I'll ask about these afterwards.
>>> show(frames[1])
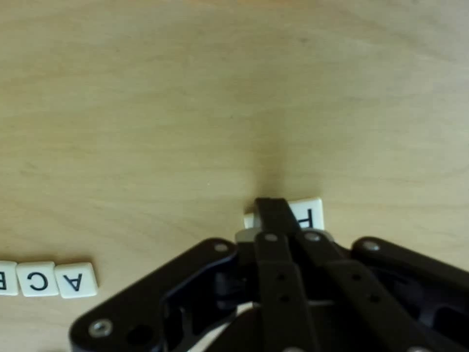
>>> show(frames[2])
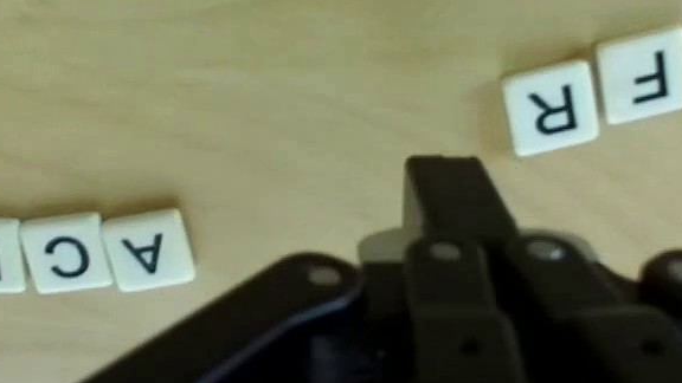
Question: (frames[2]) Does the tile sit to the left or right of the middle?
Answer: right

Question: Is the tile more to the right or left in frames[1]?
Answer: left

